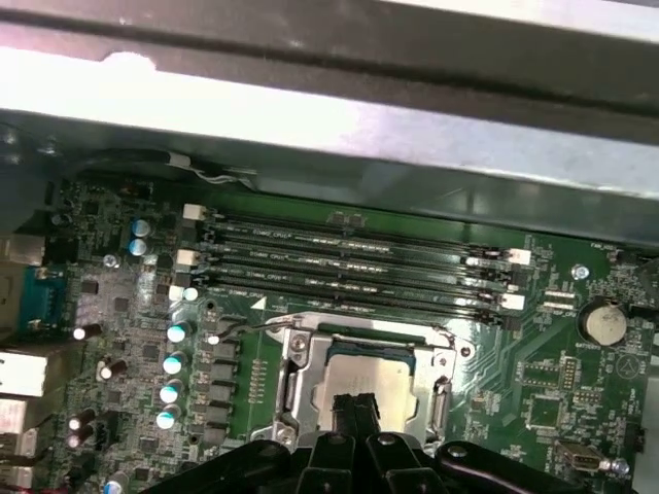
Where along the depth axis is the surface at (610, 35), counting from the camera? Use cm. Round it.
5cm

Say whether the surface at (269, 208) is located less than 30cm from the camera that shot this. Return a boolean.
true

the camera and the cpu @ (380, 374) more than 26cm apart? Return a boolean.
false

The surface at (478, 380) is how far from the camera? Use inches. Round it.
8in

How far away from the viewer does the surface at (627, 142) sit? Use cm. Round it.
5cm

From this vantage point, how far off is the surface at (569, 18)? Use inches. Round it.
2in

